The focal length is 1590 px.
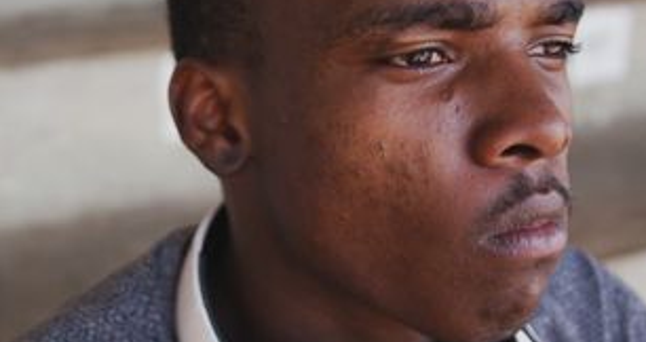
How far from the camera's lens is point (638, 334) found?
97cm

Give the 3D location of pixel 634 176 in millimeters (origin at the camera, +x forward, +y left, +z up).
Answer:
(2129, -412, -7)

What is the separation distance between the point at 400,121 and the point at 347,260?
77mm

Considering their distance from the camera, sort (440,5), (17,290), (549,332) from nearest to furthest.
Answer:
(440,5)
(549,332)
(17,290)

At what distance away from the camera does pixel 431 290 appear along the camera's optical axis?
76cm

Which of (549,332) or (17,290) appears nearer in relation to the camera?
(549,332)

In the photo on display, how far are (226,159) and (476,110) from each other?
145 millimetres

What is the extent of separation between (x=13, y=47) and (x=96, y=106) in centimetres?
13

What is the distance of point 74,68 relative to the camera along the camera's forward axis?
1.89 m

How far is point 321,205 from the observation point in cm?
77

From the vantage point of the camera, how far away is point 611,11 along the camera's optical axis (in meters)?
2.35

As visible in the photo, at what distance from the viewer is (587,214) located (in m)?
1.92

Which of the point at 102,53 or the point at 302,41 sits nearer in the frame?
the point at 302,41

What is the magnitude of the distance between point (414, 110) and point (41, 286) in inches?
38.5

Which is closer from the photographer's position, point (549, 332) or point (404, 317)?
point (404, 317)

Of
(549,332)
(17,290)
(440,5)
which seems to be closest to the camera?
(440,5)

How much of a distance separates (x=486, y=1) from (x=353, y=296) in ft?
0.53

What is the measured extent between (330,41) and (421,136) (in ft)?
0.20

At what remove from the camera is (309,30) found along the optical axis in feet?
2.49

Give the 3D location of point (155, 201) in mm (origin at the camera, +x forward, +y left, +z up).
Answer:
(2004, 212, -39)

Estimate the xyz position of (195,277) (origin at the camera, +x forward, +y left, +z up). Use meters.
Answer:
(0.81, 0.07, -0.05)

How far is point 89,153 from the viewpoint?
1.94 m

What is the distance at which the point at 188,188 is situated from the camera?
2.03 m
